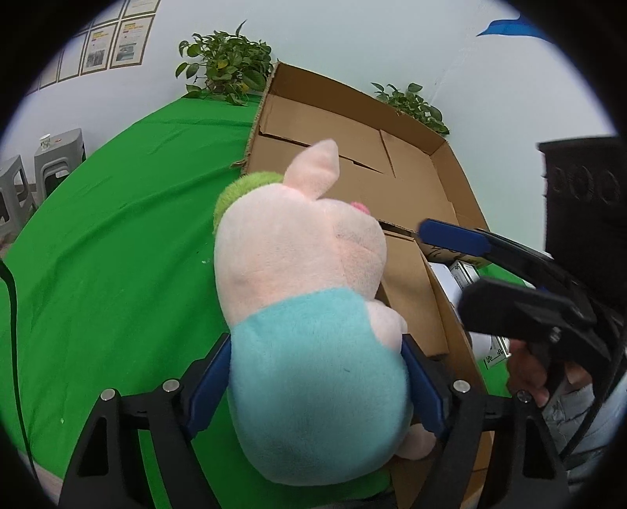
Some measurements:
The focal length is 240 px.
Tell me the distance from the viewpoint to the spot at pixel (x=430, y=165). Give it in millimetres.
561 millimetres
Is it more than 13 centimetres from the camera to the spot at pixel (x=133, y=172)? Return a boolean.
true
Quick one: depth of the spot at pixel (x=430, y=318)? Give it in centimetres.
20.2 centimetres
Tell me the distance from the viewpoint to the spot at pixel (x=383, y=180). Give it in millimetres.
394 millimetres
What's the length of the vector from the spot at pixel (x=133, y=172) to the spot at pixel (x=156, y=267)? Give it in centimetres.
21.6 centimetres
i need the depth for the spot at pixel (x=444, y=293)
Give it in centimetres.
21.2 centimetres
